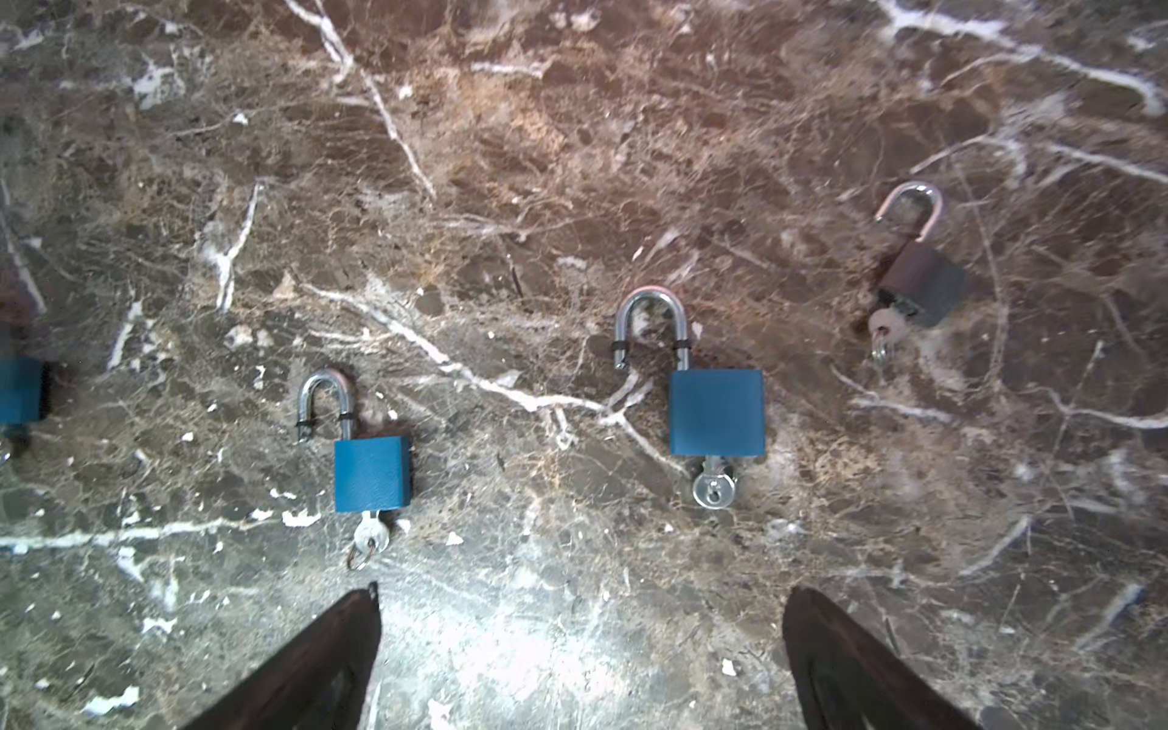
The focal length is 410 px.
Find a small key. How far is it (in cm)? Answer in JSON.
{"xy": [886, 323], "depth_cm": 20.2}
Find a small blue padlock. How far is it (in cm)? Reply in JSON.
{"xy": [715, 399], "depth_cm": 19.6}
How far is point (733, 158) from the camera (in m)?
0.221
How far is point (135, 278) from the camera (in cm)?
23.9
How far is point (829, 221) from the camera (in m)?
0.215
